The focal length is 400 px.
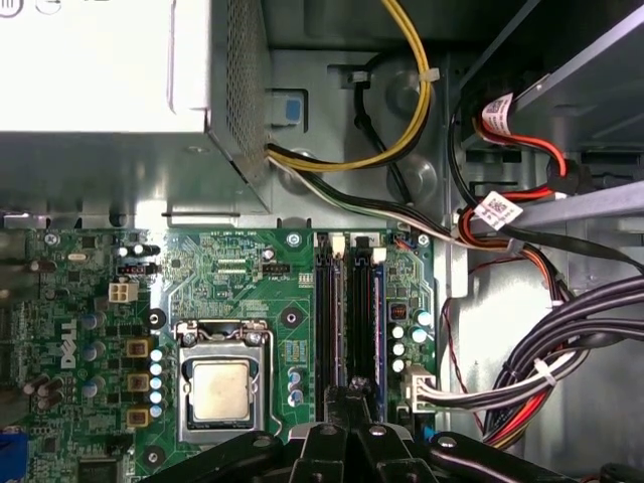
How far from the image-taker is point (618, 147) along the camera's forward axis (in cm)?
22.7

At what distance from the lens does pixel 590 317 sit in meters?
0.179

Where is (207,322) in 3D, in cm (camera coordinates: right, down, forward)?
(-6.2, 4.1, 21.9)

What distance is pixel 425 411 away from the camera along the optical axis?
0.657 feet

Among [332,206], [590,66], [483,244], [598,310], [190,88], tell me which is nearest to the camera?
[190,88]

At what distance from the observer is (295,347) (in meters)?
0.222

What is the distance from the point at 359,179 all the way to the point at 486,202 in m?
0.095

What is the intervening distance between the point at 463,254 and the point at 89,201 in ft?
0.646

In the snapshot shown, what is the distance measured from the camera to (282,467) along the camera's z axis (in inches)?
3.83

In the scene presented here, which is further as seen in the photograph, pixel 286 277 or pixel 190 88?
pixel 286 277

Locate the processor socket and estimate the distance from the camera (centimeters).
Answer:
(220, 388), 21.4 centimeters

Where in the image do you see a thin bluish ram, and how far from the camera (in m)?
(379,322), 0.209 m

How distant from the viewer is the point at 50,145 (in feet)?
0.296

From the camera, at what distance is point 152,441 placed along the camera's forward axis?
0.711 feet

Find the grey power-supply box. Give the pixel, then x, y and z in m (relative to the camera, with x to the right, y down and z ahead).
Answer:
[111, 82], at (-0.043, -0.034, 0.081)

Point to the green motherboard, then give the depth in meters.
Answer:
(232, 283), 0.222 meters

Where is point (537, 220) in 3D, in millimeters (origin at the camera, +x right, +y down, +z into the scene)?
(79, -10, 145)

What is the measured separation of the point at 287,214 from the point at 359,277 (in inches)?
2.24

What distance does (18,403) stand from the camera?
20.7 cm

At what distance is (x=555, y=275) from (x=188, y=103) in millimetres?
189

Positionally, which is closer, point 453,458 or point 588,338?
point 453,458
